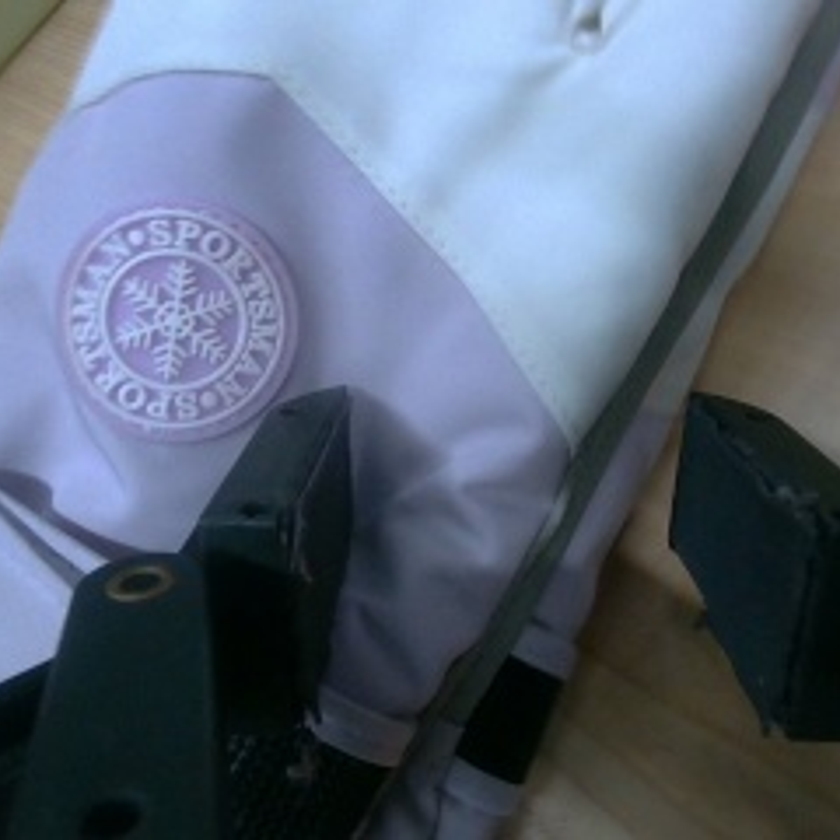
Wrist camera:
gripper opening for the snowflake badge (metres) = 0.030
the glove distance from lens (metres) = 0.096
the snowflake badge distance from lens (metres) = 0.095
